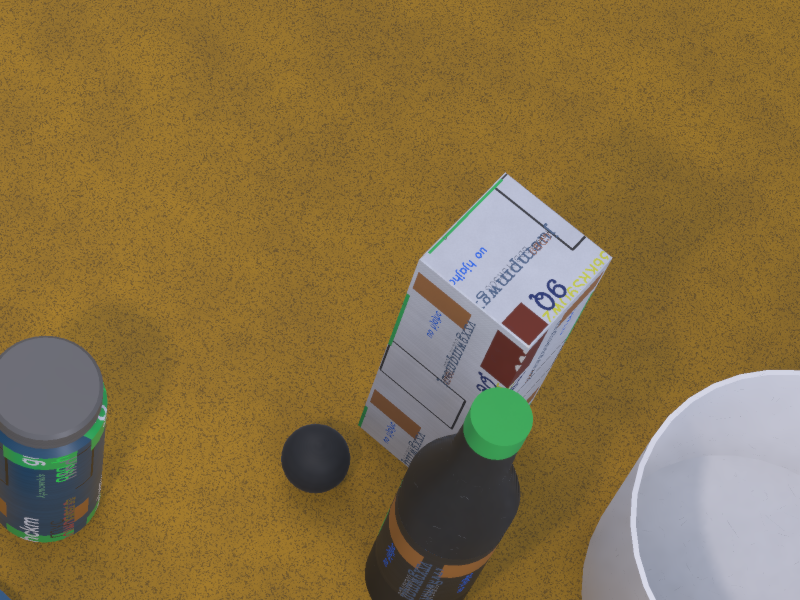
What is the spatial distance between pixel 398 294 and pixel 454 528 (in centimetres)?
25.5

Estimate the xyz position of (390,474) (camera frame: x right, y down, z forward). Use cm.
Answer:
(-0.6, 10.3, 111.8)

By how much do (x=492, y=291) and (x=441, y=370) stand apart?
82 mm

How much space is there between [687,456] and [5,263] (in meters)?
0.426

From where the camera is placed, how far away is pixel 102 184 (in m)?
1.174

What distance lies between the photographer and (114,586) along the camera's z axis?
1.060 metres

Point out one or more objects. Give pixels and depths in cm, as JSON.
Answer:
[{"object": "jar", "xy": [50, 438], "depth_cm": 93.6}, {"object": "bottle", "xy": [452, 505], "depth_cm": 94.0}]

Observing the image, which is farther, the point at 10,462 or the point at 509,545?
the point at 509,545

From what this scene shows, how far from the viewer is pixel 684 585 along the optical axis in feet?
3.651

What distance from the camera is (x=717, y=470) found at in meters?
1.151

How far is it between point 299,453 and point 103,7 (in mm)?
346

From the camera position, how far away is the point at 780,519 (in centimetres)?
114.3

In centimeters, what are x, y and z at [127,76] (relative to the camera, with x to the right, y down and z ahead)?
(-17.4, -14.3, 121.3)

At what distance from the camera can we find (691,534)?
1.129m

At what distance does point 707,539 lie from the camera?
1.129 m

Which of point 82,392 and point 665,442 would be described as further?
point 665,442

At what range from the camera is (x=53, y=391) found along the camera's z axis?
0.946 m

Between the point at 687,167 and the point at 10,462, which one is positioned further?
the point at 687,167
